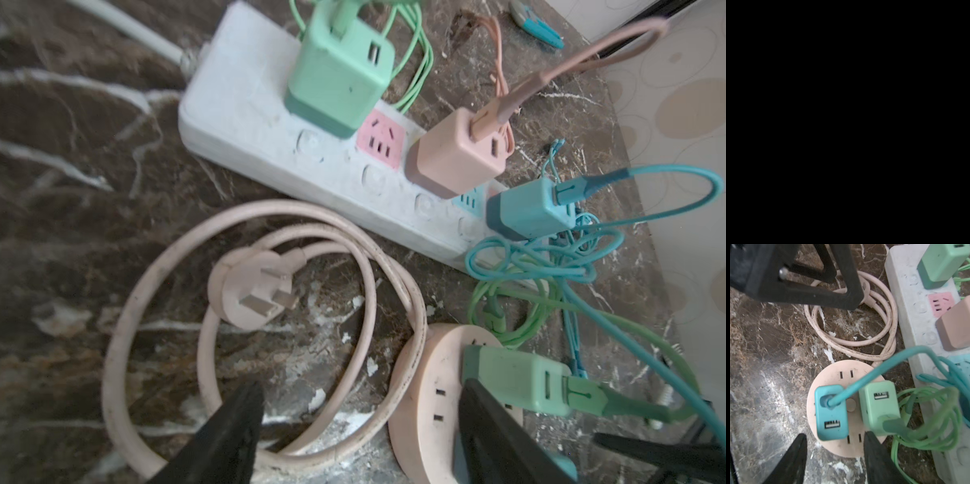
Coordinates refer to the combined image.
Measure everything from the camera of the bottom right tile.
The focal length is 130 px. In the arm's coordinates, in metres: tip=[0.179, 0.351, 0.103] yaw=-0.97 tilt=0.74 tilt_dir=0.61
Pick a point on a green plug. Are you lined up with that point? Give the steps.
Green plug: pixel (879, 408)
Spot straight below the gripper: (834, 437)
Offset right in the image ≈ 0.036 m
Offset up in the image ≈ 0.019 m
Image right, in the arm's axes = (cos(yaw), sin(yaw)) = (cos(-0.97), sin(-0.97)) = (0.565, -0.825)
Image up, in the arm's axes = (-sin(yaw), cos(yaw)) = (0.825, 0.565)
Move = offset right · image right + offset up · image up = 0.036 · (0.565, -0.825) + 0.019 · (0.825, 0.565) = (0.036, -0.019) m
New position = tip + move = (0.179, 0.351) + (0.036, -0.019) = (0.215, 0.332) m
Length of the move = √(0.036² + (-0.019)²) = 0.041 m
Lined up (within 0.02 m)? 0.041 ≥ 0.02, so no
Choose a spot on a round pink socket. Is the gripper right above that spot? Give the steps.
Round pink socket: pixel (843, 443)
Spot straight below the gripper: (834, 437)
Offset right in the image ≈ 0.009 m
Offset up in the image ≈ -0.016 m
Image right, in the arm's axes = (cos(yaw), sin(yaw)) = (cos(-0.97), sin(-0.97)) = (0.565, -0.825)
Image up, in the arm's axes = (-sin(yaw), cos(yaw)) = (0.825, 0.565)
Move = offset right · image right + offset up · image up = 0.009 · (0.565, -0.825) + (-0.016) · (0.825, 0.565) = (-0.008, -0.016) m
New position = tip + move = (0.179, 0.351) + (-0.008, -0.016) = (0.171, 0.335) m
Length of the move = √((-0.008)² + (-0.016)²) = 0.018 m
Lined up (within 0.02 m)? 0.018 < 0.02, so yes
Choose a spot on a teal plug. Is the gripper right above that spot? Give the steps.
Teal plug: pixel (831, 412)
Spot straight below the gripper: (834, 437)
Offset right in the image ≈ -0.003 m
Offset up in the image ≈ 0.017 m
Image right, in the arm's axes = (cos(yaw), sin(yaw)) = (cos(-0.97), sin(-0.97)) = (0.565, -0.825)
Image up, in the arm's axes = (-sin(yaw), cos(yaw)) = (0.825, 0.565)
Move = offset right · image right + offset up · image up = -0.003 · (0.565, -0.825) + 0.017 · (0.825, 0.565) = (0.012, 0.012) m
New position = tip + move = (0.179, 0.351) + (0.012, 0.012) = (0.191, 0.363) m
Length of the move = √(0.012² + 0.012²) = 0.017 m
Lined up (within 0.02 m)? 0.017 < 0.02, so yes
